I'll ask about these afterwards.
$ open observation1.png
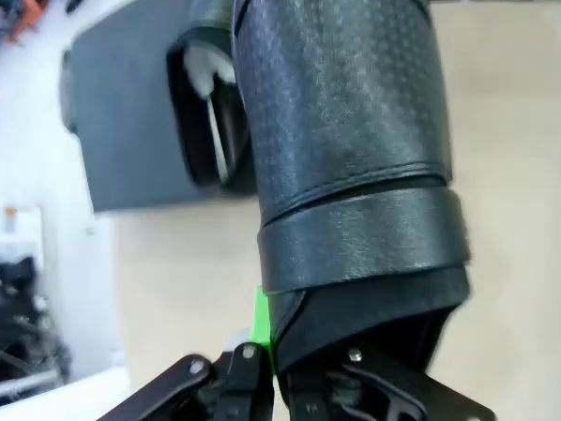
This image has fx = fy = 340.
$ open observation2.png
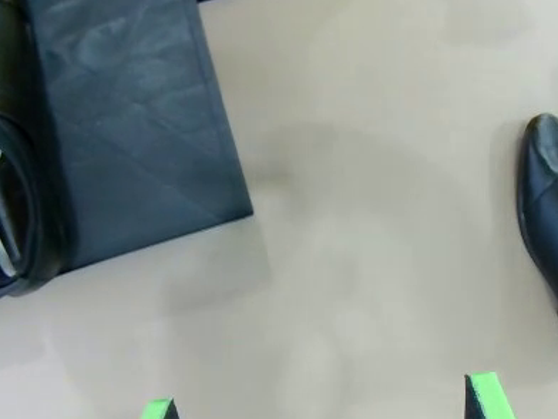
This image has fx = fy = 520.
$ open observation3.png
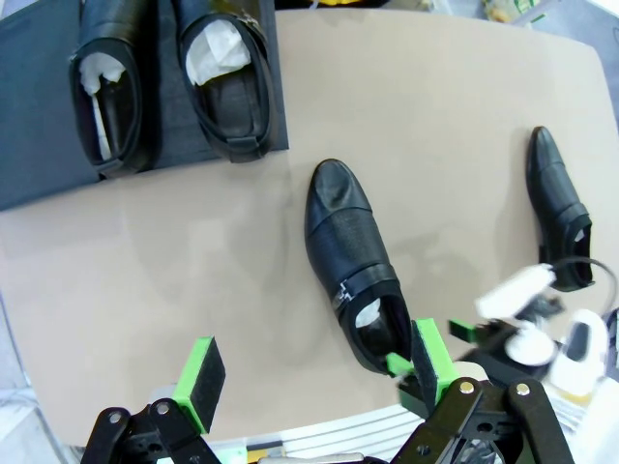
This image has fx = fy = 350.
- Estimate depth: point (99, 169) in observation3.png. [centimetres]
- It's roughly 27.0 centimetres from the lens.
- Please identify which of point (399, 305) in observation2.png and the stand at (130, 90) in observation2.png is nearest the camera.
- the stand at (130, 90) in observation2.png
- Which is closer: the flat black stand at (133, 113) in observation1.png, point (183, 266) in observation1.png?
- Looks like the flat black stand at (133, 113) in observation1.png.
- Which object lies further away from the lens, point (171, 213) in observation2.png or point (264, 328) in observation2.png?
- I think point (264, 328) in observation2.png.
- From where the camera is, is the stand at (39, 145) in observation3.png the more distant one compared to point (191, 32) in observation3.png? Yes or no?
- Yes
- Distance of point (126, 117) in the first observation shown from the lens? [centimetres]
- I'd estimate 36.4 centimetres.
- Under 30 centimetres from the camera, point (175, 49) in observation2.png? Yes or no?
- No
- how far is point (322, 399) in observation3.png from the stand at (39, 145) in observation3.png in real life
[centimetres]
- Roughly 50.7 centimetres.
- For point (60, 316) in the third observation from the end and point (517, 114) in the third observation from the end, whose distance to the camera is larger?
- It would be point (60, 316) in the third observation from the end.
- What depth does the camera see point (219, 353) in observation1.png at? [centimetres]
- Maybe 40.9 centimetres.
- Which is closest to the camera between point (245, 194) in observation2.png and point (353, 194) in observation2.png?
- Point (245, 194) in observation2.png sits closer.
